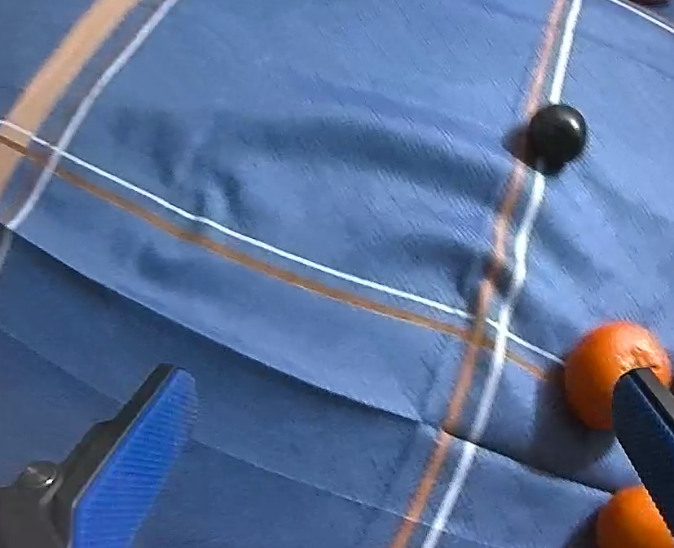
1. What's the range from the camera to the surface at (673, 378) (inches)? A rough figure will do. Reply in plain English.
In this image, the depth of the surface at (673, 378) is roughly 7 in.
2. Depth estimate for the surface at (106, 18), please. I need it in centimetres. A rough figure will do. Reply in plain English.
The z-distance from the camera to the surface at (106, 18) is 22 cm.
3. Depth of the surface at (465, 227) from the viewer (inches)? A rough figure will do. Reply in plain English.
The camera sees the surface at (465, 227) at a depth of 7 in.
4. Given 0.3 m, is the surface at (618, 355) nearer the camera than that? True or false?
True.
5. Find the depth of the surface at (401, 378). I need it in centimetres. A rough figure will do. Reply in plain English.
The surface at (401, 378) appears at a camera distance of 17 cm.
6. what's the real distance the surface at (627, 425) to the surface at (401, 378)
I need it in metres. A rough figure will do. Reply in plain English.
The surface at (401, 378) lies at a distance from the surface at (627, 425) of about 0.09 m.
